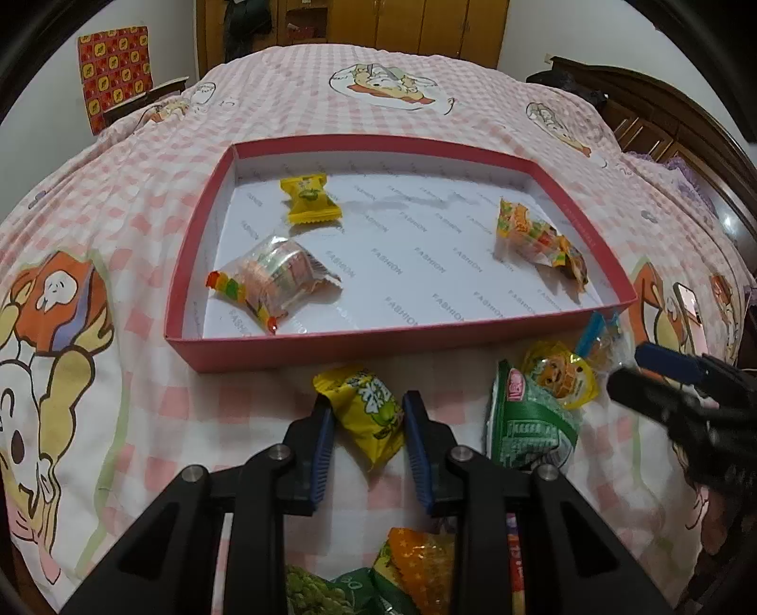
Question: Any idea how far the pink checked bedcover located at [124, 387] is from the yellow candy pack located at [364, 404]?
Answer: 12.4 cm

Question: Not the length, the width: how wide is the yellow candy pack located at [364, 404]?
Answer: 2.2 cm

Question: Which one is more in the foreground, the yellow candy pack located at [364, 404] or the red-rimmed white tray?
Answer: The yellow candy pack

